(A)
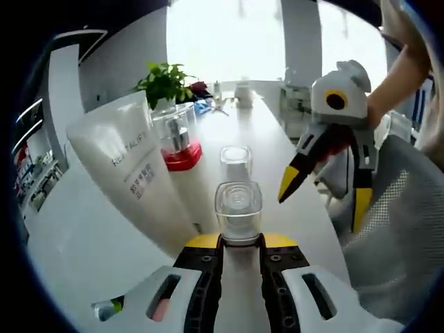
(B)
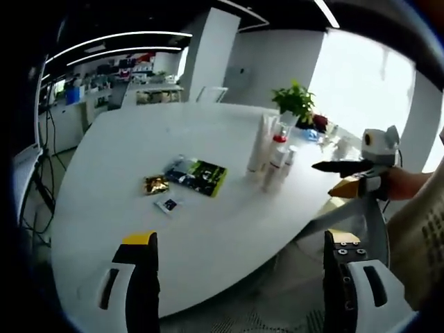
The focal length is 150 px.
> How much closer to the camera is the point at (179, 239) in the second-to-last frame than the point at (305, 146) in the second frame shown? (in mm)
668 millimeters
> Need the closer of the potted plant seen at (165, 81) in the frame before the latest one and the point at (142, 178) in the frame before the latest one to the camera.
the point at (142, 178) in the frame before the latest one
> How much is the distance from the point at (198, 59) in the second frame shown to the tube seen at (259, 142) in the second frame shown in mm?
2663 millimeters
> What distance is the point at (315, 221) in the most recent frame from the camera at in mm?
320 millimeters
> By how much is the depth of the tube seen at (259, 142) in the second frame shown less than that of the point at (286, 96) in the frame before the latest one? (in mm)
1363 millimeters
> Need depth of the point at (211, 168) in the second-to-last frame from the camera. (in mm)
320 millimeters
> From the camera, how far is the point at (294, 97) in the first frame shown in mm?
1682 millimeters
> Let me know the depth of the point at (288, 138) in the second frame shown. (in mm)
809 millimeters
